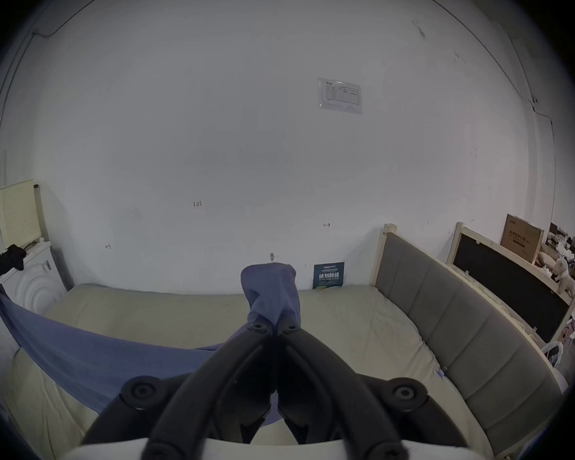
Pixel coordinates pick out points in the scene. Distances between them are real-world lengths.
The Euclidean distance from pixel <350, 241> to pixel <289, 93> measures 30.9 inches.
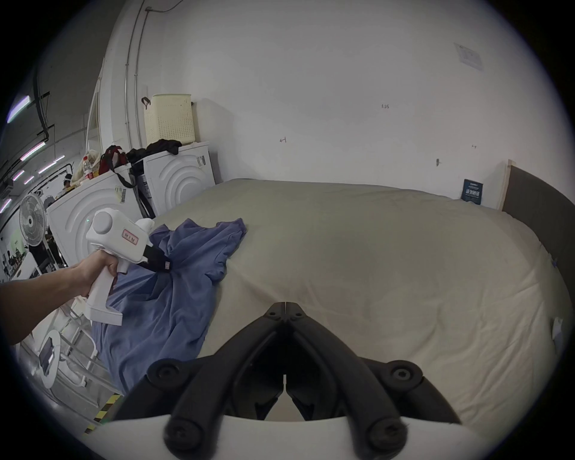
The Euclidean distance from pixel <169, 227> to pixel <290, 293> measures 23.4 inches.
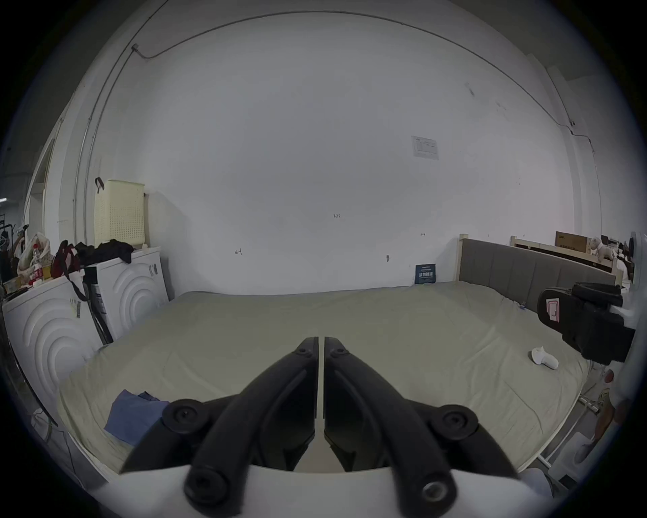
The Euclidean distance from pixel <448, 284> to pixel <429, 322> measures 24.3 inches.
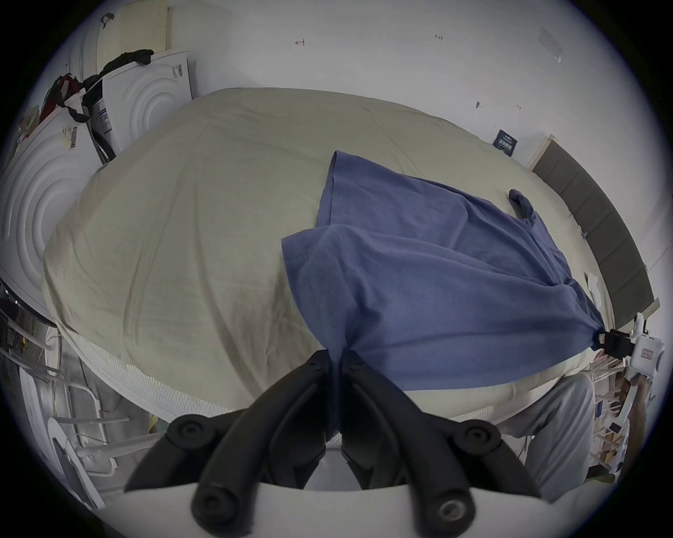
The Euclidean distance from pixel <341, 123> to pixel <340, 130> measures 2.2 inches.
